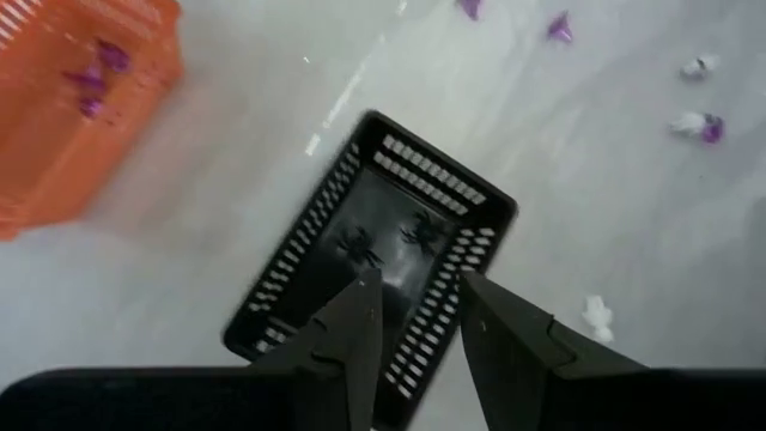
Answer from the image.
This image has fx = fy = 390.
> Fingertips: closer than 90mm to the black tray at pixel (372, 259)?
no
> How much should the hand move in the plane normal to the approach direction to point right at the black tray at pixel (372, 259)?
20mm to the left and 63mm down
